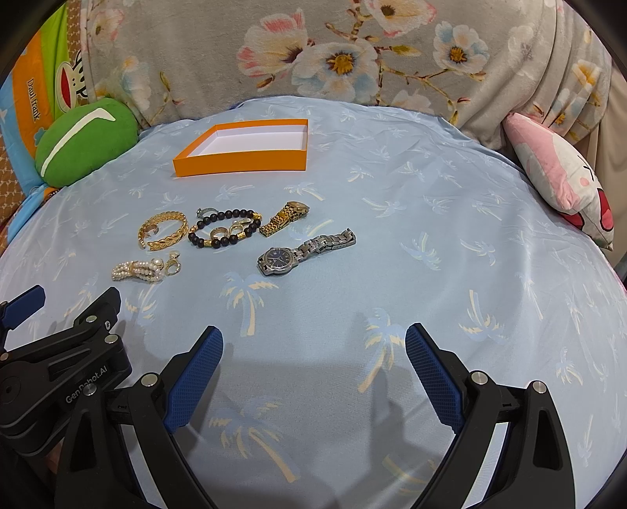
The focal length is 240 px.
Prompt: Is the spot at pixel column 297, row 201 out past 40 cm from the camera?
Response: no

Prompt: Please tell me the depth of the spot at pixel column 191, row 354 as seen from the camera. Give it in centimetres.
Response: 8 cm

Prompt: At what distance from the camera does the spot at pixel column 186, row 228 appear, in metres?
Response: 0.22 m

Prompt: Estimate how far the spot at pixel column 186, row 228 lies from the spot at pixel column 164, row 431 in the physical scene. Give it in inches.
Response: 8 in

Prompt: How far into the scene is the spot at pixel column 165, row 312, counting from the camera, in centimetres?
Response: 15 cm

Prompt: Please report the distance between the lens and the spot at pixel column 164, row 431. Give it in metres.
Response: 0.04 m

